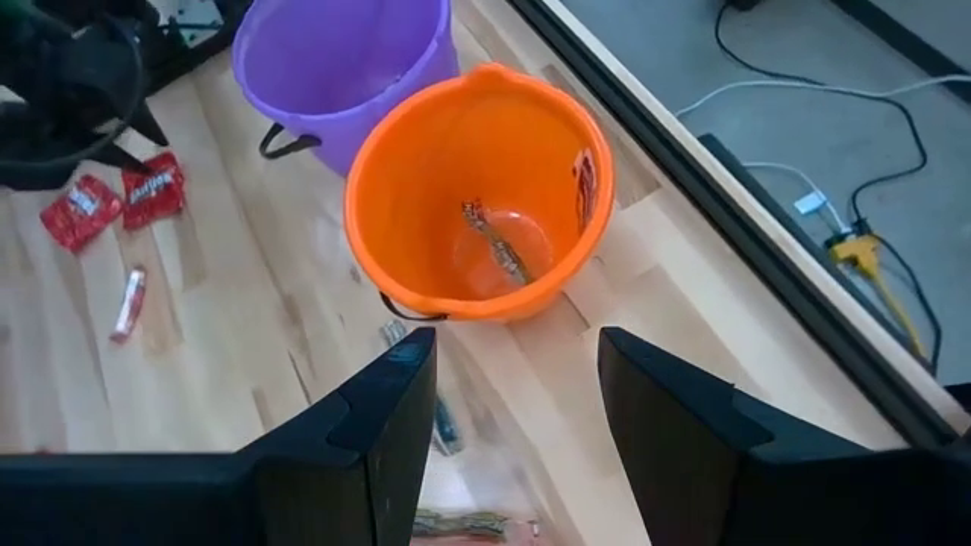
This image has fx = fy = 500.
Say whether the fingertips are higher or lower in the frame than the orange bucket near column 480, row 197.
Lower
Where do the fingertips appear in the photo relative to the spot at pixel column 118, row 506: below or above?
Above
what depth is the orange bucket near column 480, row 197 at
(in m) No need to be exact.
0.41 m
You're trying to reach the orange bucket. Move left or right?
Left
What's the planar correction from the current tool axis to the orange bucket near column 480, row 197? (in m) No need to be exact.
0.01 m left, 0.03 m down
